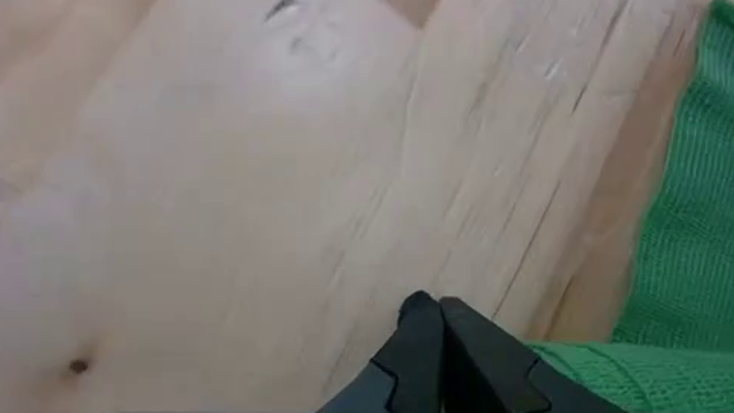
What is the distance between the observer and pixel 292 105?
3.58 inches

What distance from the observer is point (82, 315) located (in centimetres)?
8.1

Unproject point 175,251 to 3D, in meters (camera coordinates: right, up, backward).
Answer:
(-0.032, -0.008, -0.085)

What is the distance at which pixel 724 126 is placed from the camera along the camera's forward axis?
132 millimetres

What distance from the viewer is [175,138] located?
8.5 cm

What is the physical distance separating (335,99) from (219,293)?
0.04 meters

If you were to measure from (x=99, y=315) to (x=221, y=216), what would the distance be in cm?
2.5

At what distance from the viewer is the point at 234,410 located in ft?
0.29

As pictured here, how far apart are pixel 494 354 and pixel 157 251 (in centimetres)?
5.8

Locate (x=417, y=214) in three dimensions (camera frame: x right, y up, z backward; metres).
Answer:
(0.010, -0.002, -0.099)

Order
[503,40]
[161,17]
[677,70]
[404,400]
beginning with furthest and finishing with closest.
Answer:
[677,70]
[503,40]
[161,17]
[404,400]

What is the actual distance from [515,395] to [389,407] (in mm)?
17

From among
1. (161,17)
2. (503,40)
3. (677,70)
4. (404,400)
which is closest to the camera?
(404,400)

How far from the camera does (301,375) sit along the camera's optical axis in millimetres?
92

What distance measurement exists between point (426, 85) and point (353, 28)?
0.70 inches

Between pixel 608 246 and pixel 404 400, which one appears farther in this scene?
pixel 608 246

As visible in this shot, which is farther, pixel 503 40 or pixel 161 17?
pixel 503 40

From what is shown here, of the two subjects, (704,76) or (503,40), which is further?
(704,76)

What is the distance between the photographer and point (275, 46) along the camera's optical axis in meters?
0.09

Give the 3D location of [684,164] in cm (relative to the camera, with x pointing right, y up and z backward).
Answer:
(8.5, 1.1, -12.7)

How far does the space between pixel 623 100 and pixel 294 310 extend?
0.308 feet

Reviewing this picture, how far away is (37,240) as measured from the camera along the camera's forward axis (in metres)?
0.08

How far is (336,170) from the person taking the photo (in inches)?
3.68
